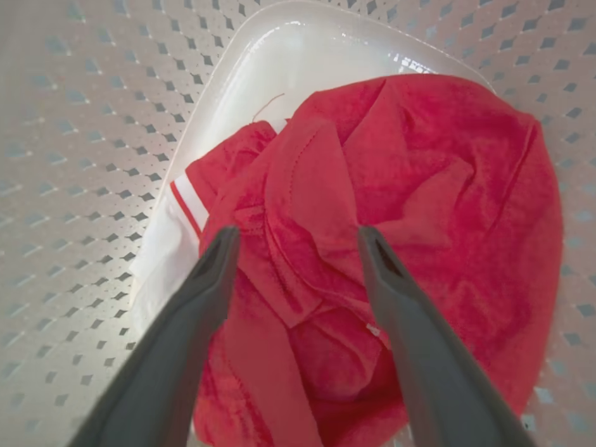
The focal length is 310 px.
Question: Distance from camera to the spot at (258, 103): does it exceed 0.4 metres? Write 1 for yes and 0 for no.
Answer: 0

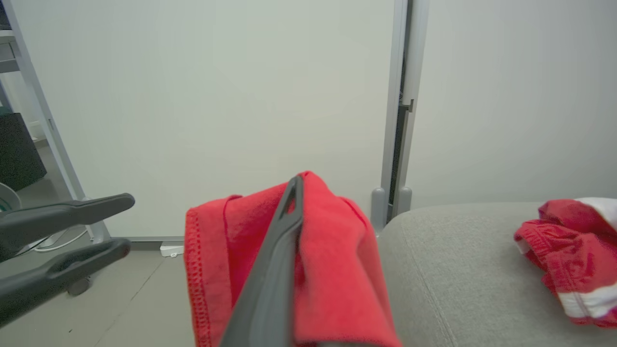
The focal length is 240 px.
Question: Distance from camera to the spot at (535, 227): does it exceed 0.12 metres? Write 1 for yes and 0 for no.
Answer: 1

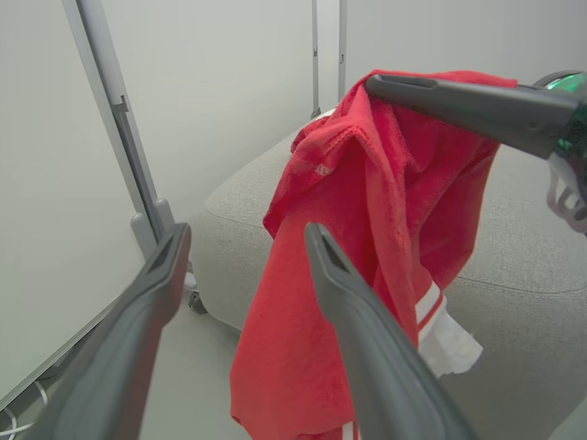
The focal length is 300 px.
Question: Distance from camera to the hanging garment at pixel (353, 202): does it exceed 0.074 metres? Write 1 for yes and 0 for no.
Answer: 1

